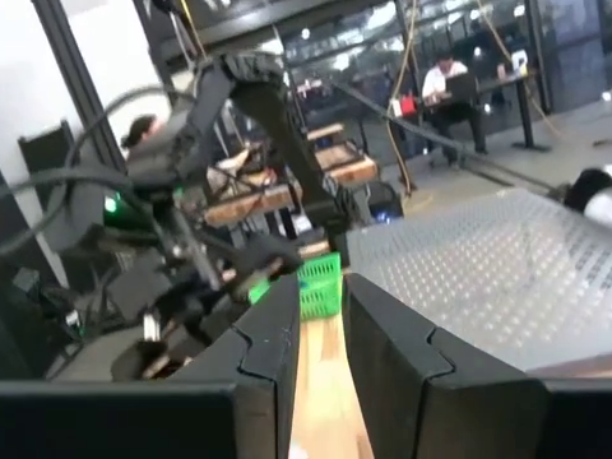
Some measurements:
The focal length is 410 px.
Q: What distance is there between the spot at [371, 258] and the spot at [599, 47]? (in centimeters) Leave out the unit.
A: 449.6
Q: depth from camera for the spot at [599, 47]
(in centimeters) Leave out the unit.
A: 377.0
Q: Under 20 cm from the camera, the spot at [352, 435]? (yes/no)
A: No.
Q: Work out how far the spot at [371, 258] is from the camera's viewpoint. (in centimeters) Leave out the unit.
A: 44.0
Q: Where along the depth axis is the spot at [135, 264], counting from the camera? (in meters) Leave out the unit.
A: 0.292
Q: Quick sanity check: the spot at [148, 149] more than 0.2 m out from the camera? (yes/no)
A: Yes.
